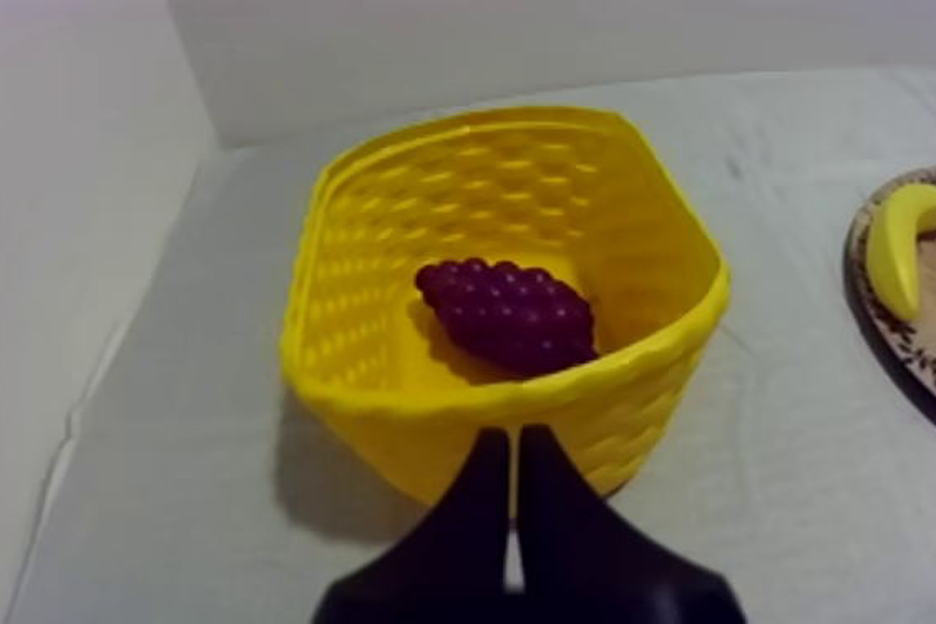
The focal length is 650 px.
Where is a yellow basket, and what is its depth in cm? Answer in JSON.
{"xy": [653, 382], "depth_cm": 23.9}
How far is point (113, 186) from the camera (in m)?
0.488
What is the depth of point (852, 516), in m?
0.274
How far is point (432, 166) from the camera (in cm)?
40.8
